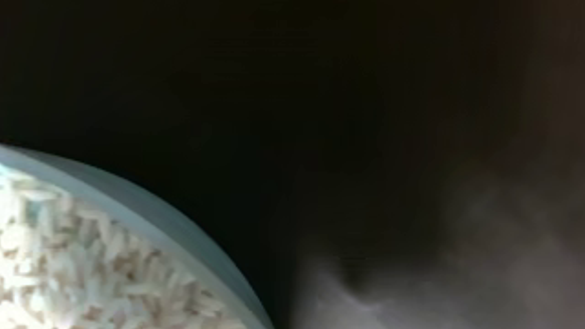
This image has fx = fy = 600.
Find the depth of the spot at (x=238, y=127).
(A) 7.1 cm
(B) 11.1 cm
(B) 11.1 cm
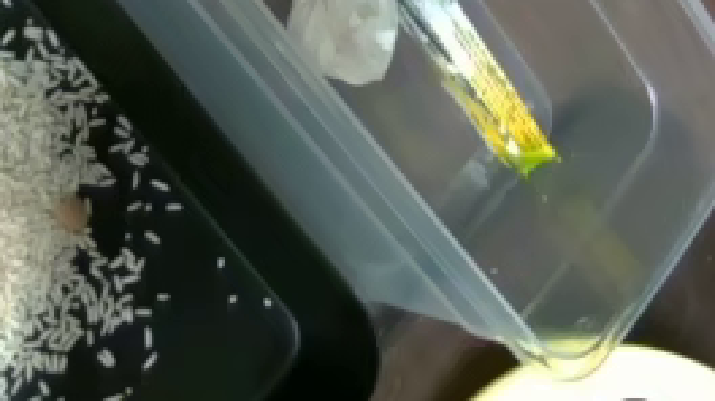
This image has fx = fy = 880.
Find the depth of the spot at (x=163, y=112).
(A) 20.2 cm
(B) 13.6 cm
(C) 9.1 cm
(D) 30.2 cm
(D) 30.2 cm
